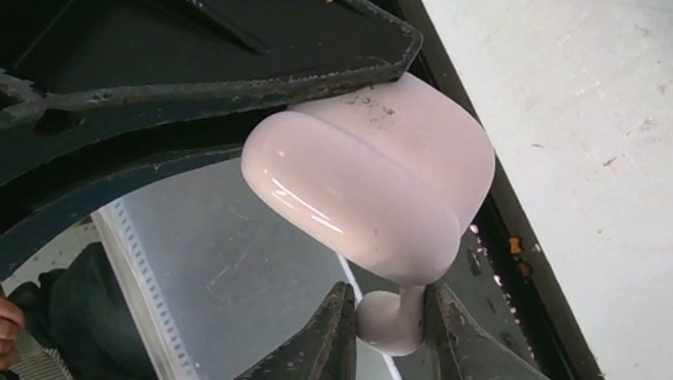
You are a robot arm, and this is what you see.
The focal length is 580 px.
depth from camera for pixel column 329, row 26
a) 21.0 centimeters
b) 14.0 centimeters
b
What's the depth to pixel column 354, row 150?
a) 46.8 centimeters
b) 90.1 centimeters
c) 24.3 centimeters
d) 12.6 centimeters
d
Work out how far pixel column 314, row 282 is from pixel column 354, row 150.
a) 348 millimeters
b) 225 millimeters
a
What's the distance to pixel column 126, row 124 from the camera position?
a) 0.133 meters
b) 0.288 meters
a
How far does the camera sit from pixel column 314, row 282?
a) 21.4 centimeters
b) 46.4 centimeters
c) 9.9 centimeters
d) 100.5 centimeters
b
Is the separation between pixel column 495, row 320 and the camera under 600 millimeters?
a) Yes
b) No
a
